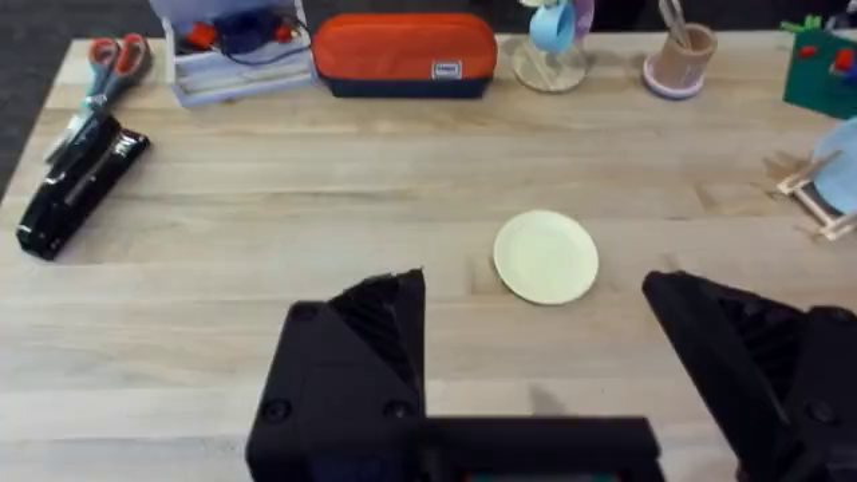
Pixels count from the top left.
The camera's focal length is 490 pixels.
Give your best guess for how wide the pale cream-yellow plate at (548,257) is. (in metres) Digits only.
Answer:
0.118
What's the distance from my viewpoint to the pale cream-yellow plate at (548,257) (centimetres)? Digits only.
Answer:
54.3
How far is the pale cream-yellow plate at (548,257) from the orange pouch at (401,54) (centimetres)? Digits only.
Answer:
30.8
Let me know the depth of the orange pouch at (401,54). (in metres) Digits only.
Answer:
0.605
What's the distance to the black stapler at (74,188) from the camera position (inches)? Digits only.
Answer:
21.7
